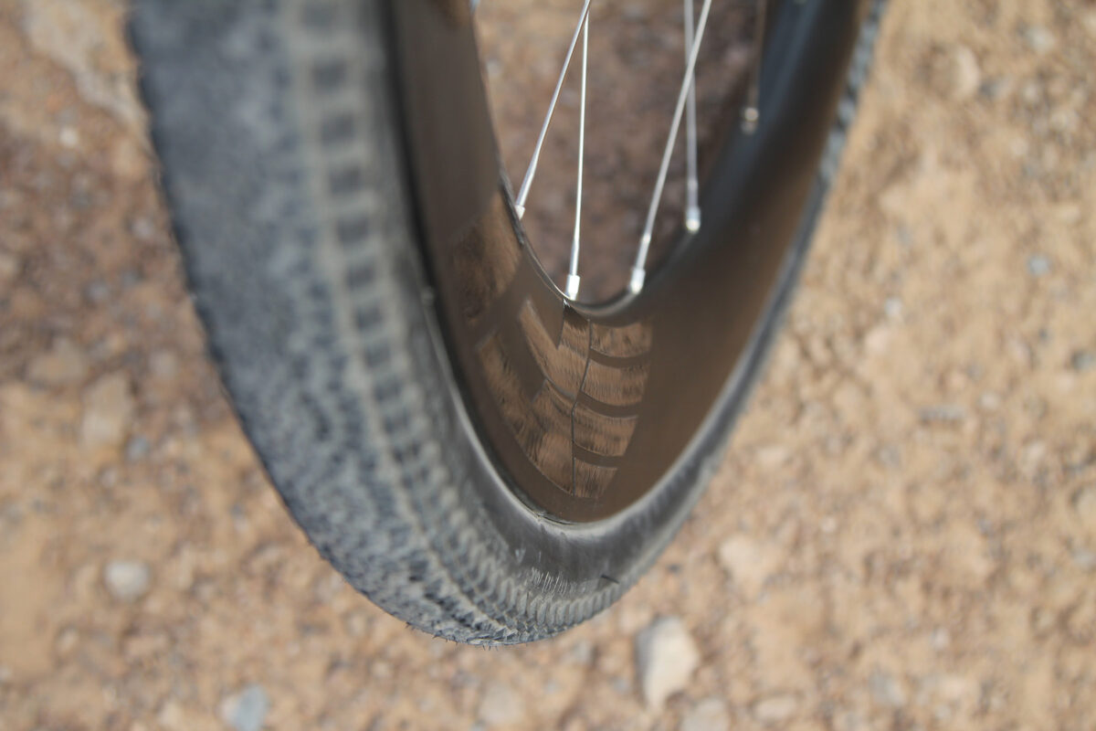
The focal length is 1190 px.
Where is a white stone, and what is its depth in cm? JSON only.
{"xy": [664, 660], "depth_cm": 41.0}
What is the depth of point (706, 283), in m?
0.375
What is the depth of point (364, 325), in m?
0.229
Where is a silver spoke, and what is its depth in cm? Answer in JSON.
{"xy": [582, 147], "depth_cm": 33.2}
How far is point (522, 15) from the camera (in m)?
0.517
